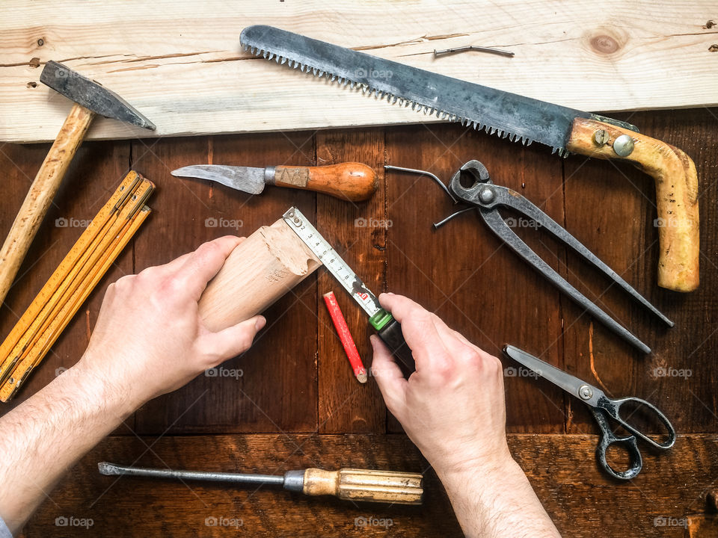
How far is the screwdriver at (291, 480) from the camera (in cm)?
75.7
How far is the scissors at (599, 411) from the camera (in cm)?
77.4
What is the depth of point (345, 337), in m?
0.79
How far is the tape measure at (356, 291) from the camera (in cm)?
77.5
